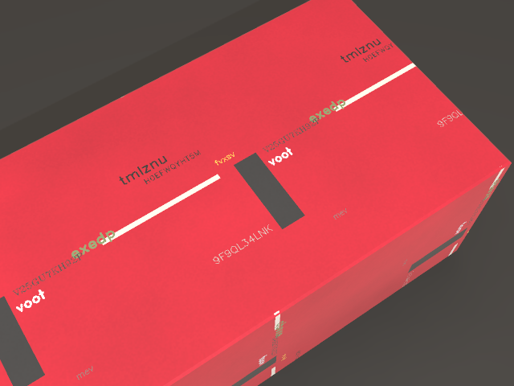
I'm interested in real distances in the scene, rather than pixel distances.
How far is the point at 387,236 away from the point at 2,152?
176 mm

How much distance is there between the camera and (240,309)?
0.620ft

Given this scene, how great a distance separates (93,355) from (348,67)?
121 millimetres

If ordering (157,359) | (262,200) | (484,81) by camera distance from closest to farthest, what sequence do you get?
(157,359) → (262,200) → (484,81)

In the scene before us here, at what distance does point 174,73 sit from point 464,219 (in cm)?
10.9

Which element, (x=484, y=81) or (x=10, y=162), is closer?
(x=10, y=162)

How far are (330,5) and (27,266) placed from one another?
0.13m

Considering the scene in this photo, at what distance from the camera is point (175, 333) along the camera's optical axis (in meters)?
0.19

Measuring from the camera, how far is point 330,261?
0.20m

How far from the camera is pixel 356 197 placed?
0.674ft

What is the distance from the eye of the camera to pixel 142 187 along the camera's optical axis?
207 millimetres

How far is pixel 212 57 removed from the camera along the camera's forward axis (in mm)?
231

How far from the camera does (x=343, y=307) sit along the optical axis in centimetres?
23.0

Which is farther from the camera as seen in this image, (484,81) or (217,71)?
(484,81)

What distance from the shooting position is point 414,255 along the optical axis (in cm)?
23.2

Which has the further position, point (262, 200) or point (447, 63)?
point (447, 63)

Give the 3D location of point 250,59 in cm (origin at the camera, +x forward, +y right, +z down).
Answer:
(23.0, -0.2, -4.4)

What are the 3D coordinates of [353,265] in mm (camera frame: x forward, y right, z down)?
(196, 27, 21)

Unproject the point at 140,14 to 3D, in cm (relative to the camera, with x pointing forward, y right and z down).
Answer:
(33.0, -5.5, -8.5)

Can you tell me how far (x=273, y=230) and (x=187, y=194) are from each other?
0.03 meters

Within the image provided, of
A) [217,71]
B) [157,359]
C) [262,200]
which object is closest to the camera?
[157,359]

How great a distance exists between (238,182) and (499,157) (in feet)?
0.27

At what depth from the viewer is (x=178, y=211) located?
0.20m
